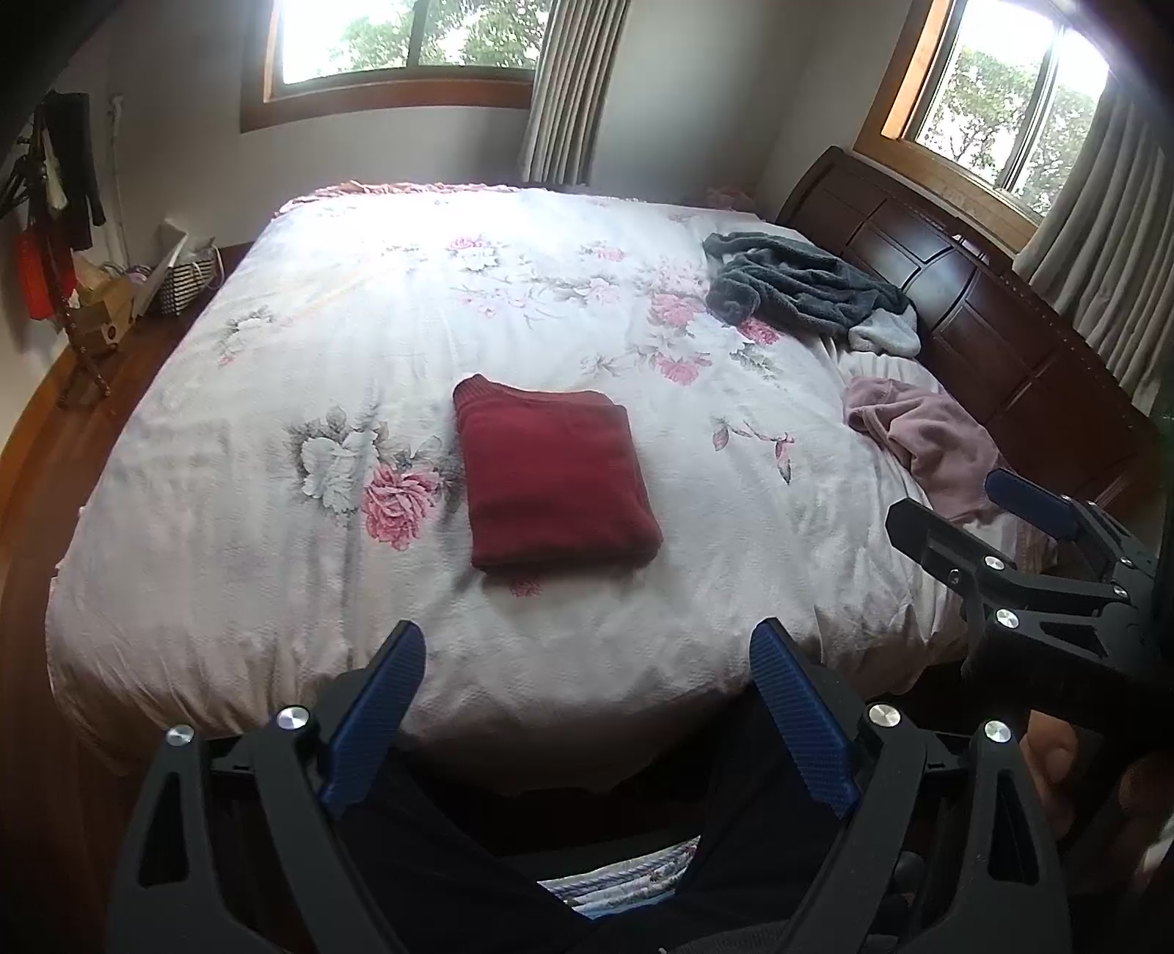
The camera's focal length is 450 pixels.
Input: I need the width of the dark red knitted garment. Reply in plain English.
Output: About 8.8 inches, judging by the image.
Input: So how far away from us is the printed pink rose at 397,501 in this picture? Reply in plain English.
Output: Somewhere near 20.7 inches.
